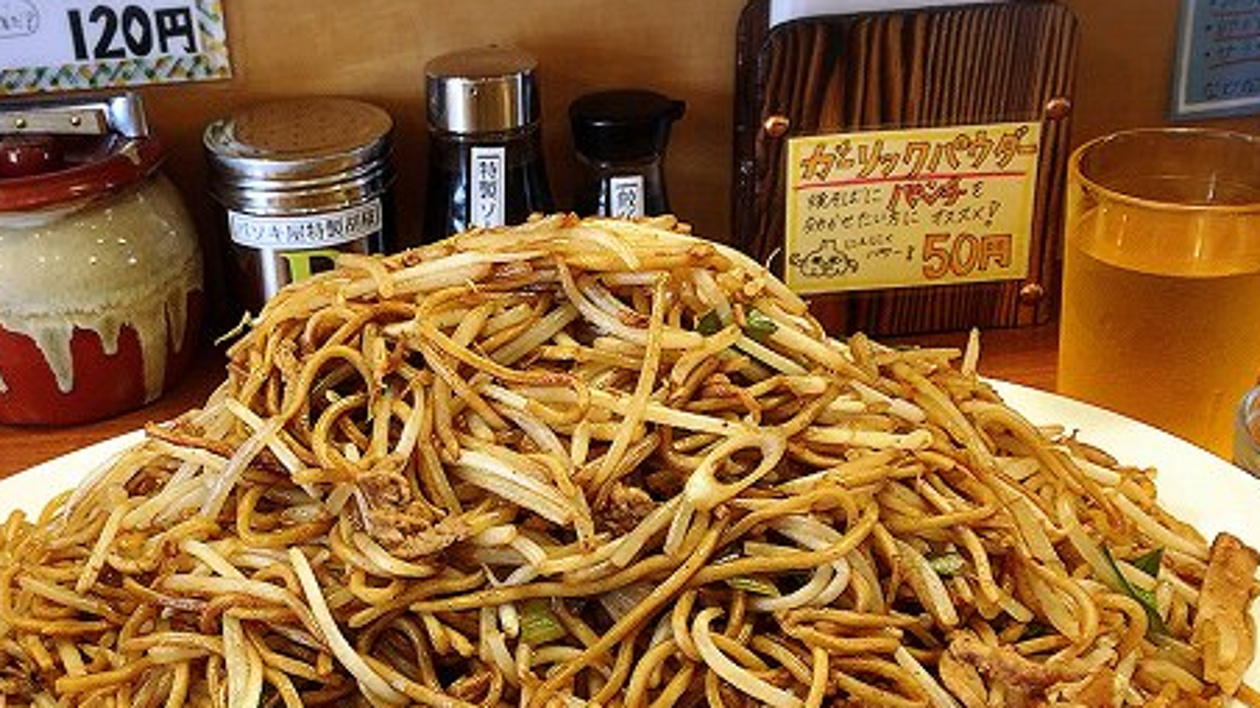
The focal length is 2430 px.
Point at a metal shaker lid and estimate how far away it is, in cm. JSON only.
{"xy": [296, 140], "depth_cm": 76.8}
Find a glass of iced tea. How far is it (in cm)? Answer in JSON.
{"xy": [1177, 271], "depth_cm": 69.0}
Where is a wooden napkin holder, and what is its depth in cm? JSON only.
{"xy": [907, 160], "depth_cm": 75.7}
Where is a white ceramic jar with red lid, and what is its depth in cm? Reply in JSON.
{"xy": [48, 271], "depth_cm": 75.7}
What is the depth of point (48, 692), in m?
0.605
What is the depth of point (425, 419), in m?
0.575
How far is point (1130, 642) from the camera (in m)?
0.586
